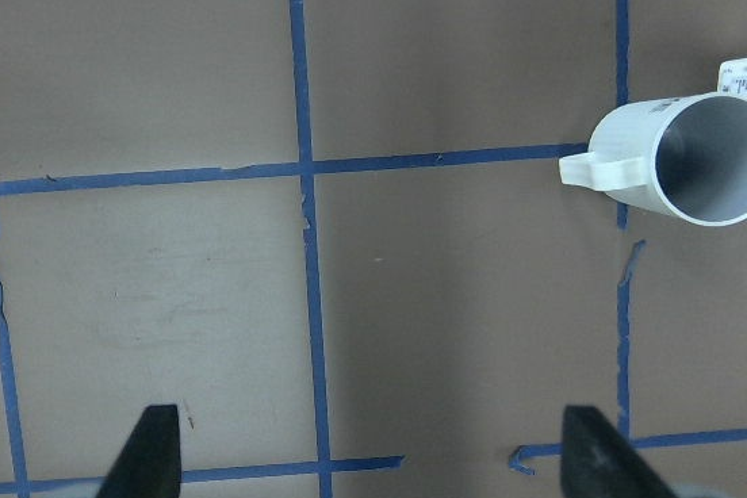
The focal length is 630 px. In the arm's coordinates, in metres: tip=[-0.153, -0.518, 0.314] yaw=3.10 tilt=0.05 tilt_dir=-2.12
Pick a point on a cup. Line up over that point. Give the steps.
Cup: at (667, 156)
Where the gripper would land: (326, 243)
Offset right in the image: about 0.260 m
Offset up in the image: about 0.062 m
Image right, in the arm's axes = (cos(yaw), sin(yaw)) = (cos(3.10), sin(3.10)) = (-0.999, 0.042)
Image up, in the arm's axes = (-sin(yaw), cos(yaw)) = (-0.042, -0.999)
Move = offset right * image right + offset up * image up = 0.260 * (-0.999, 0.042) + 0.062 * (-0.042, -0.999) = (-0.262, -0.051) m
New position = tip + move = (-0.153, -0.518) + (-0.262, -0.051) = (-0.415, -0.569) m
Distance to move = sqrt((-0.262)^2 + (-0.051)^2) = 0.267 m
Lined up before moving (within 0.02 m)? 0.267 >= 0.02, so no
